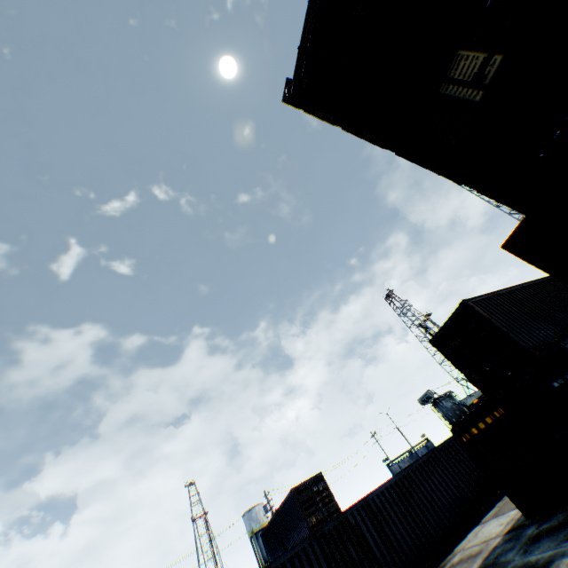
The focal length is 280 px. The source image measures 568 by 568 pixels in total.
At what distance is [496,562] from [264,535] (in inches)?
980

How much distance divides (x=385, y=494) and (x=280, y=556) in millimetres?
5155

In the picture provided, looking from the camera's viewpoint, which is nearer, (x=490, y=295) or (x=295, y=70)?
(x=295, y=70)

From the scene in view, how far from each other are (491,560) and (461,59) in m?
12.3

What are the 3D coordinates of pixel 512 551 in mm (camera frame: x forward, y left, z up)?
(7754, -6239, -7306)

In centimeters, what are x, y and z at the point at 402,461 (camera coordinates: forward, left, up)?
(4769, -1989, -2973)

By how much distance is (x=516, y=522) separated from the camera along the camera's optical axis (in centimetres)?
942

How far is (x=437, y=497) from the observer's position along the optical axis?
12805mm

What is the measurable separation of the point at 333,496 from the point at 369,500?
9.54 m

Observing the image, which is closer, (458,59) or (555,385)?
(458,59)

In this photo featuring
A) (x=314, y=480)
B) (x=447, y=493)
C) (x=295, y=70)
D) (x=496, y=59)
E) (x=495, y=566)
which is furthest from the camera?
(x=314, y=480)

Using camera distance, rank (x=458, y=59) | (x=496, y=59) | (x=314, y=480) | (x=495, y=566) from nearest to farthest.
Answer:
(x=496, y=59) < (x=458, y=59) < (x=495, y=566) < (x=314, y=480)

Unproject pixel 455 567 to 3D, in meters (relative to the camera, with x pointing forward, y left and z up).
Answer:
(9.46, -5.72, -9.45)

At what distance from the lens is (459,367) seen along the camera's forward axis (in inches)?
468

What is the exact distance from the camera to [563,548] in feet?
20.6

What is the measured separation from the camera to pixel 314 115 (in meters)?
2.96

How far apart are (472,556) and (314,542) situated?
524 centimetres

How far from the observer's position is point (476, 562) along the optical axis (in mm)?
8742

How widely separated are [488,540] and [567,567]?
530cm

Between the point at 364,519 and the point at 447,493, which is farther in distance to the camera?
the point at 447,493

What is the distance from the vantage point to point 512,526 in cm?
934

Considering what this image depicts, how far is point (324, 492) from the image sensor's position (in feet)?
65.3

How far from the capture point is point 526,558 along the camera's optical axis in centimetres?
692
